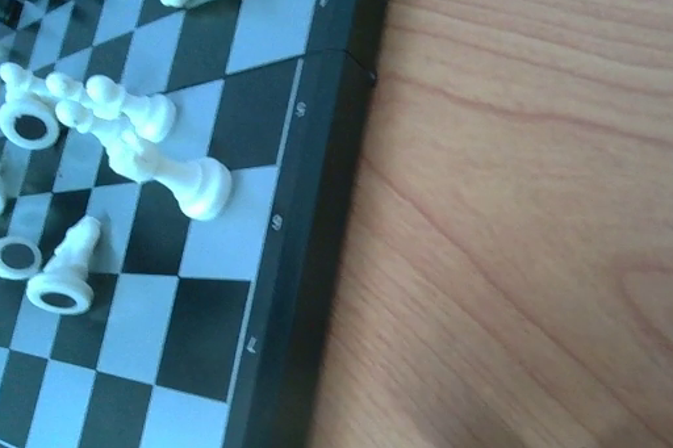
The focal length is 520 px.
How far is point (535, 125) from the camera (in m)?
0.117
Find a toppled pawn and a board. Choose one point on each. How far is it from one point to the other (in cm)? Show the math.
Toppled pawn: pixel (59, 291), depth ≈ 16.0 cm
Board: pixel (126, 405), depth ≈ 14.9 cm
Difference in the image plane ≈ 4.3 cm
Depth difference = 16.0 − 14.9 = 1.1 cm
Straight-line distance = √(difference in the image plane² + depth difference²) = √(4.3² + 1.1²) = 4.4 cm
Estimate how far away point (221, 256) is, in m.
0.140
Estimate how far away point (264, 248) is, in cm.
13.2
